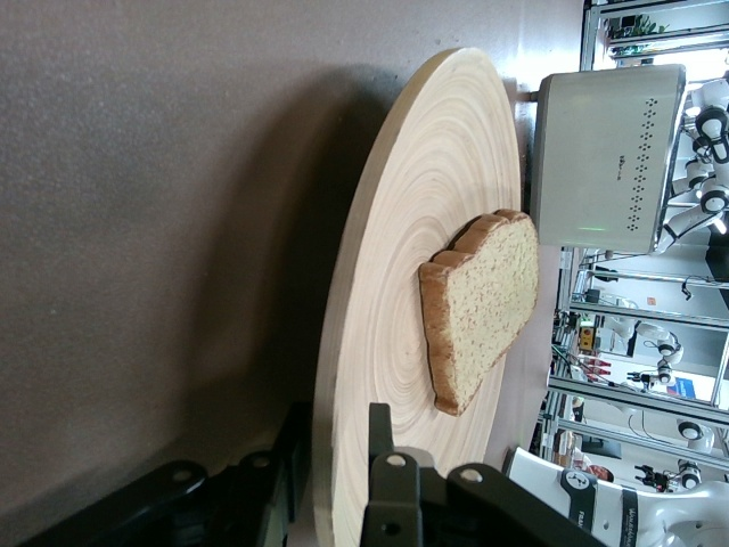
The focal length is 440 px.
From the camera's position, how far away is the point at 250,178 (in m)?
0.153

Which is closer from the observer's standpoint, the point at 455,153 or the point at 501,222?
the point at 455,153

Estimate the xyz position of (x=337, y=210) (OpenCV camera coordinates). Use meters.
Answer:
(-0.014, -0.032, 0.205)

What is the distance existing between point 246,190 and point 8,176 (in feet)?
0.230

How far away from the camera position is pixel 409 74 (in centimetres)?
25.8

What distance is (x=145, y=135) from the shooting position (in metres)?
0.117

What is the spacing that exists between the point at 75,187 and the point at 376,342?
150 millimetres

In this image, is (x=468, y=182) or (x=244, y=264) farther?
(x=468, y=182)

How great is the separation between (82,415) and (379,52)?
202mm

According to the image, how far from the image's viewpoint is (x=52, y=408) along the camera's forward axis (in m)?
0.104

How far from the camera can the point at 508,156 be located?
319mm

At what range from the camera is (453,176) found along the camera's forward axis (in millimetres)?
277

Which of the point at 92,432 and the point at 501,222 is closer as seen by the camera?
the point at 92,432

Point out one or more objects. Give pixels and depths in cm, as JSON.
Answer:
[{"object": "plate", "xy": [399, 286], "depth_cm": 24.2}, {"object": "toast", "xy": [484, 301], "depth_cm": 31.0}]

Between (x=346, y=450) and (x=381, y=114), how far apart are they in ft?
0.544

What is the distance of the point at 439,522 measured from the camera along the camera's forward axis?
0.108 metres

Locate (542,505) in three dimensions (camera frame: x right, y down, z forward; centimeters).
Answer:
(4.0, 5.1, 9.9)

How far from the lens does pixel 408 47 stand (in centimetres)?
25.2
